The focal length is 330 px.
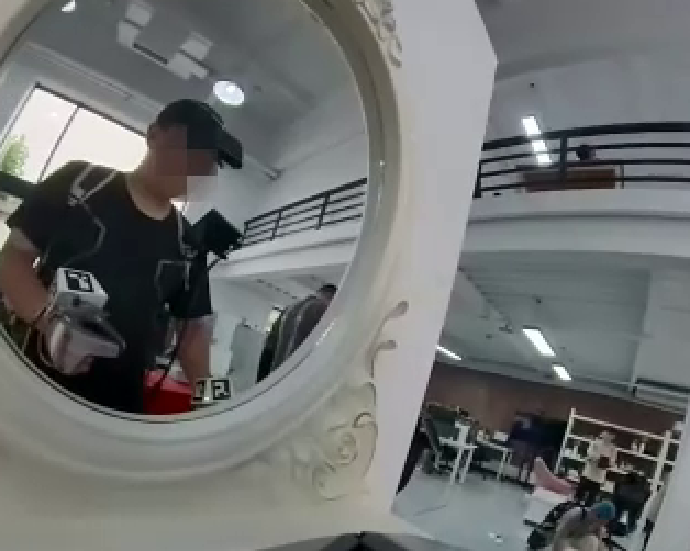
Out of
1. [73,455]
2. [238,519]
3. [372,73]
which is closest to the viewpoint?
[73,455]

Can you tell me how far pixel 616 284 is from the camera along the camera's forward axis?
2.503m

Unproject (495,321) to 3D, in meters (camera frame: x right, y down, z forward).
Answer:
(1.969, 0.534, 4.115)

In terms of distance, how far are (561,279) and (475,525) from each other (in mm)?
2851

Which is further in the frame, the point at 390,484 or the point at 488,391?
the point at 488,391

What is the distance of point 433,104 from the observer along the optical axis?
58.3 centimetres

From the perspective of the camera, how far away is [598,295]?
286.9 centimetres

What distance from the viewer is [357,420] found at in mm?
423

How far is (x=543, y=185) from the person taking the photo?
276.9 cm

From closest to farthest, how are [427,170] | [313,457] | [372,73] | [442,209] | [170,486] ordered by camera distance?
[170,486] → [313,457] → [372,73] → [427,170] → [442,209]

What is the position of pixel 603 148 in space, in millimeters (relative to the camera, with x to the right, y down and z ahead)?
(2188, -1250, 2529)

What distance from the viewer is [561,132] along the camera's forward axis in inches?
111.73

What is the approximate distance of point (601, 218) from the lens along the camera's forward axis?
2.095m

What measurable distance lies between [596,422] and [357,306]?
19.159 ft

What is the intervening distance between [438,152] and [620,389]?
5.775 meters

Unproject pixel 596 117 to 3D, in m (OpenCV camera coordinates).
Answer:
(3.183, -2.280, 3.780)

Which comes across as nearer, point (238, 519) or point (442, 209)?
point (238, 519)

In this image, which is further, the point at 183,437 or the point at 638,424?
the point at 638,424

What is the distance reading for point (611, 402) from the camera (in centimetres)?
412.8

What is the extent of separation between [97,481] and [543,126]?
548.8cm

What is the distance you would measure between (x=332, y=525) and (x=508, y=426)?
17.887 ft

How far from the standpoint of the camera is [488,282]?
12.146 feet

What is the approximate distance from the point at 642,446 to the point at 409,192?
5.932 meters
